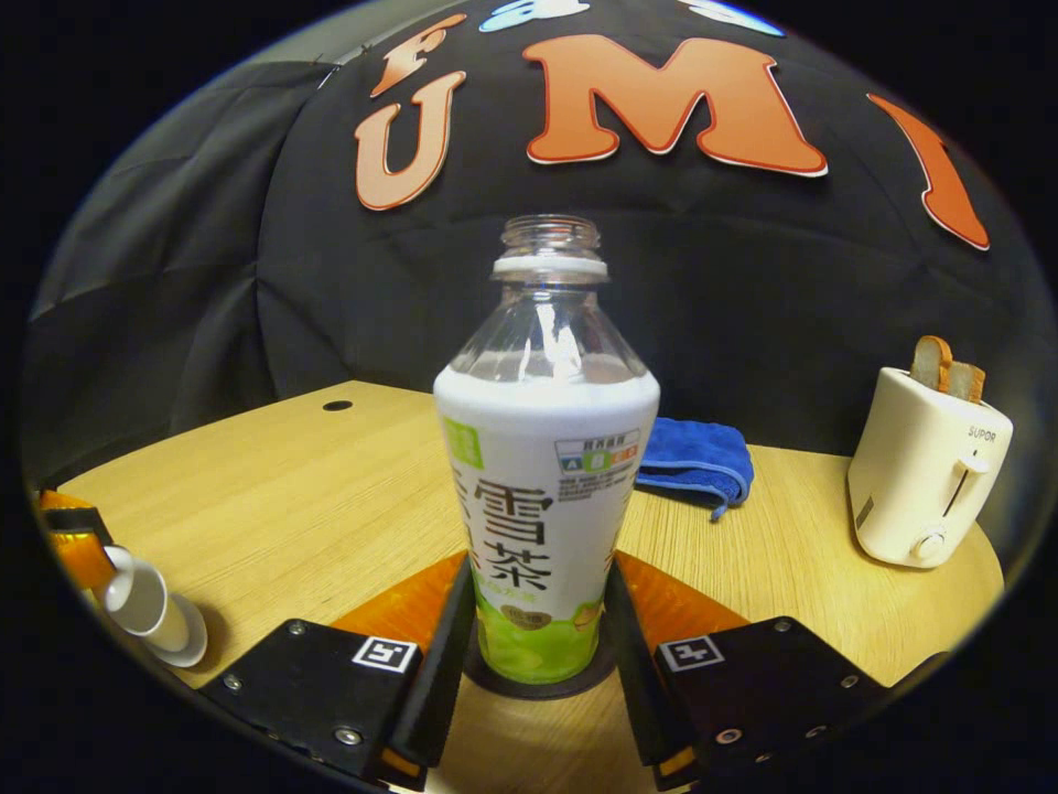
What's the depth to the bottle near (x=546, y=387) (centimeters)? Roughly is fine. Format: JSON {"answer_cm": 7}
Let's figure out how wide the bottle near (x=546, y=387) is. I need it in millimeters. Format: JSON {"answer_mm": 48}
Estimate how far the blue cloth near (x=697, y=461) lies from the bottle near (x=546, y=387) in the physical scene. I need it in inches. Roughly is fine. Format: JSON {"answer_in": 9}
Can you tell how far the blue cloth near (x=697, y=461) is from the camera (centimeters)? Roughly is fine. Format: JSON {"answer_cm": 26}
